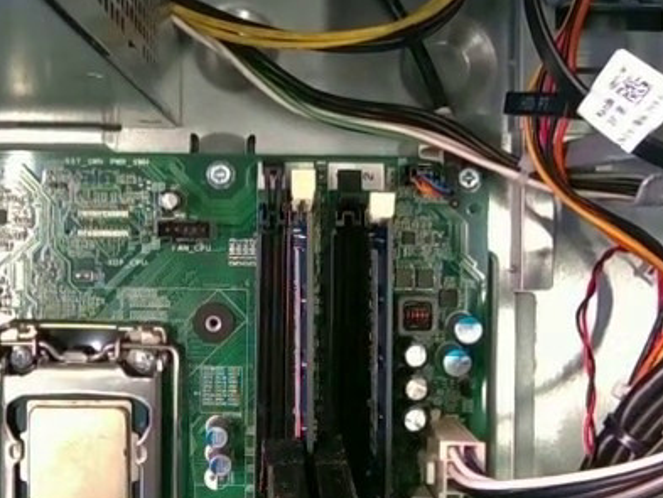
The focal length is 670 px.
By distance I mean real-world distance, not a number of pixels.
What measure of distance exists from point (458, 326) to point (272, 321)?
0.171ft

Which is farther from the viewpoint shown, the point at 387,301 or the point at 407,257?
the point at 407,257

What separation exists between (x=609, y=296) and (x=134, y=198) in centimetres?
14.7

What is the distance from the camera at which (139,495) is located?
0.191 m

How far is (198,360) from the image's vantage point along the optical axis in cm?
19.4

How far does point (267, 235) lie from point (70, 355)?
0.220ft

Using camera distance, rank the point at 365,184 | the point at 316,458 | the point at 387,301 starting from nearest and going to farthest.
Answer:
the point at 316,458 → the point at 387,301 → the point at 365,184

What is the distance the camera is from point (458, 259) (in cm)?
20.0

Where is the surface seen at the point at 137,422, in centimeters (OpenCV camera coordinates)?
(-5.5, 4.9, 18.9)

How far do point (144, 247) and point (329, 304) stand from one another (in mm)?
56

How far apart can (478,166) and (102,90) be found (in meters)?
0.110

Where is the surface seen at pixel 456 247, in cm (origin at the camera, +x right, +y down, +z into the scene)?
(3.6, -0.1, 20.0)

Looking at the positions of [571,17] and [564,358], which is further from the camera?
[564,358]

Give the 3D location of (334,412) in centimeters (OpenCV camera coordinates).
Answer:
(0.1, 4.5, 19.1)

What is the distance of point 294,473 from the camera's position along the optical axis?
0.444 ft

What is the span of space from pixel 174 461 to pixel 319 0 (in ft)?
0.471

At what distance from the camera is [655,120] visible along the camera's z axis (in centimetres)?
12.1

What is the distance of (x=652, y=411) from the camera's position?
0.147 m

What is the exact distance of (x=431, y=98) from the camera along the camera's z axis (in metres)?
0.204

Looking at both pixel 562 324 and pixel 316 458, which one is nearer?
pixel 316 458

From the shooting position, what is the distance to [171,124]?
0.193 metres

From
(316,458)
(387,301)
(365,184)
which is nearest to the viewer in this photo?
(316,458)

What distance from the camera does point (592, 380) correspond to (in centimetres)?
21.2
